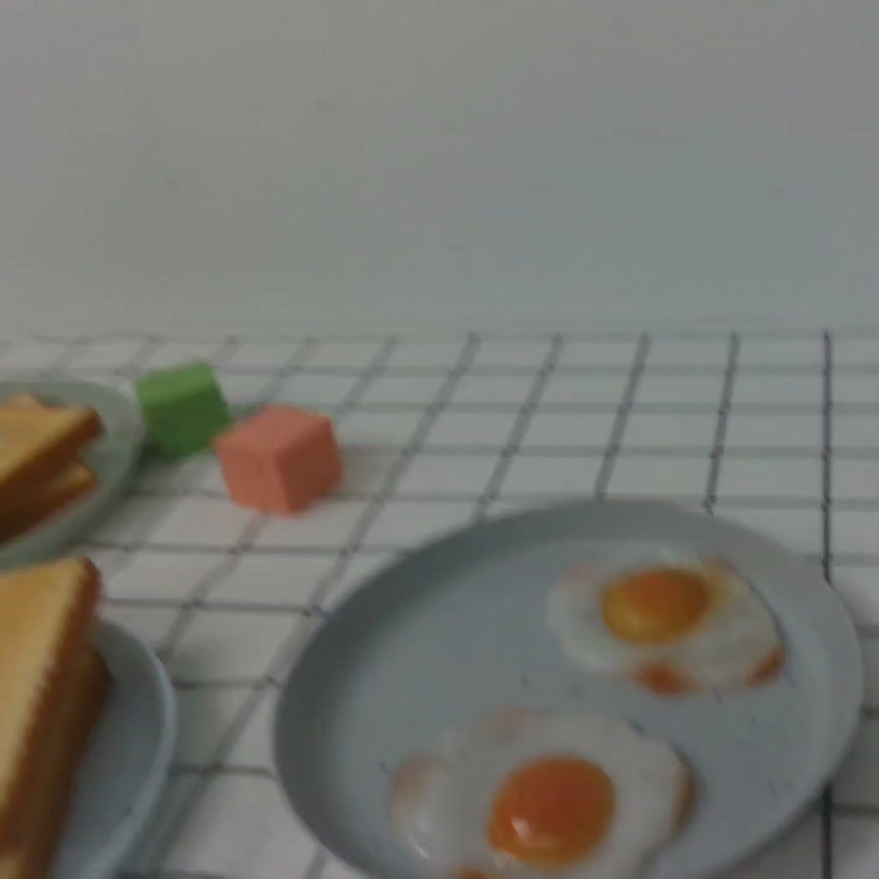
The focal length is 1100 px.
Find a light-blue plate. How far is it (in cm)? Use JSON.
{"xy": [434, 651], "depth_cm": 39.1}
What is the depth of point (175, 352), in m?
0.64
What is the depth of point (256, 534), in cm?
47.2
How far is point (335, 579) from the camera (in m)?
0.44
